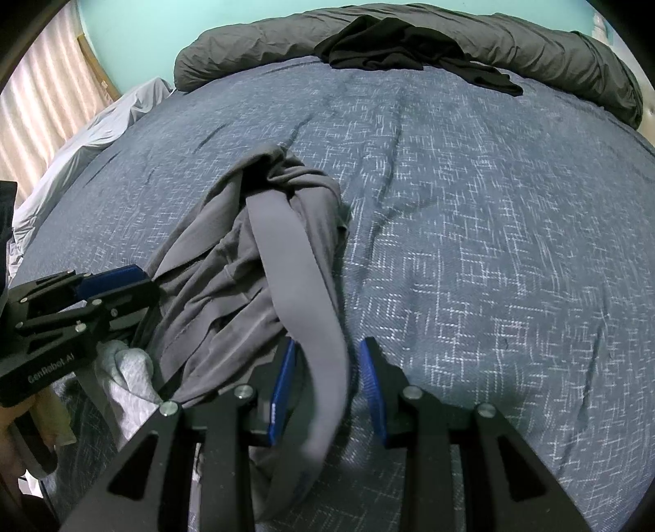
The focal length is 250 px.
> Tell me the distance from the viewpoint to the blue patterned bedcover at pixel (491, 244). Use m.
around 0.13 metres
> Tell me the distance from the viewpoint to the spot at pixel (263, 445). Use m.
around 0.06 metres
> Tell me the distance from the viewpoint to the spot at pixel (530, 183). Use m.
around 0.16 metres
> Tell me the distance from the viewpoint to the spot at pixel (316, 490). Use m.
around 0.09 metres
